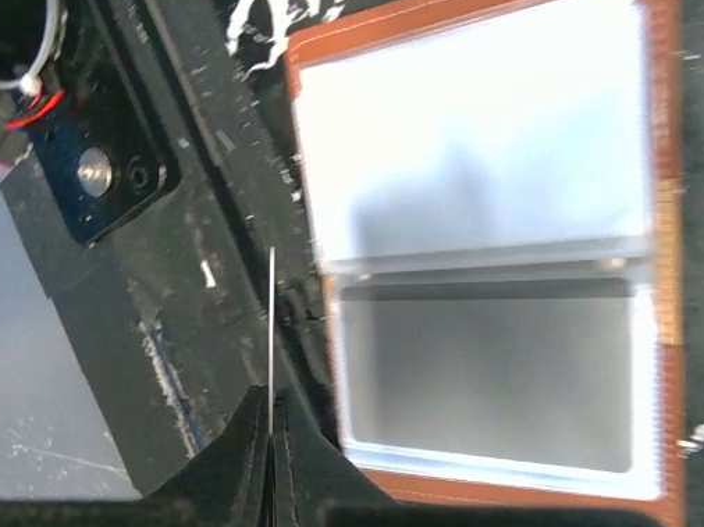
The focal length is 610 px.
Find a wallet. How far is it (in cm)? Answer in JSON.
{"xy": [484, 93], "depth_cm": 16.0}
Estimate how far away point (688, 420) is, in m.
0.162
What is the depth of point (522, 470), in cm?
18.7
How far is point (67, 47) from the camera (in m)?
0.251
